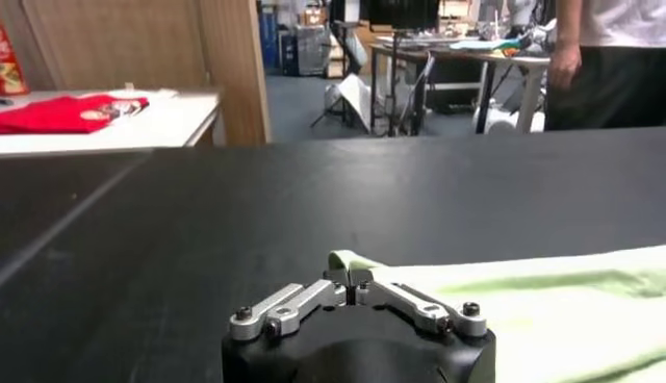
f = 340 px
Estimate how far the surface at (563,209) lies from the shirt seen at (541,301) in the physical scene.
16.9 centimeters
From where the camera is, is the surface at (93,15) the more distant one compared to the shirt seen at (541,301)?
Yes
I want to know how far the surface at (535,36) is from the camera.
225.4 centimeters
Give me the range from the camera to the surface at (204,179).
43.7 centimeters
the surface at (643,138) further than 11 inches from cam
Yes
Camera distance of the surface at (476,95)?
384.4 centimeters
